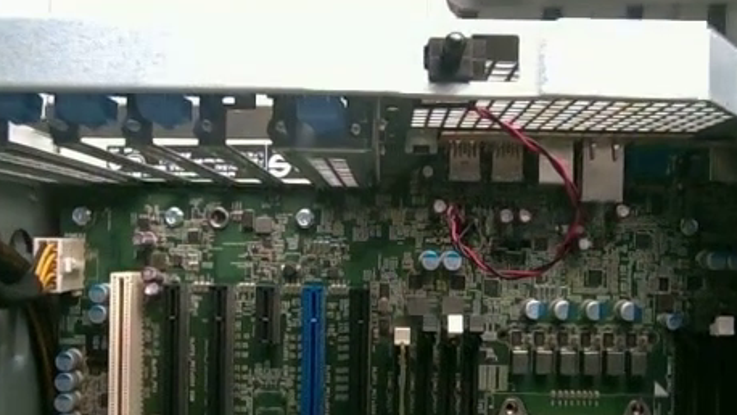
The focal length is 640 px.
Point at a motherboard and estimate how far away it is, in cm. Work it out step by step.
Location: (279, 353)
Opposite edges: (58, 399), (674, 354)
Size in pixels = √((674 - 58)² + (399 - 354)²) = 618 px
Real size ≈ 27.3 cm
Distance = focal length · real size / size in pixels = 640 · 27.3 / 618 = 28.3 cm
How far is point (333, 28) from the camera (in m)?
0.132
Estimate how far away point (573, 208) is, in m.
0.281
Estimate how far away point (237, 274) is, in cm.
28.3
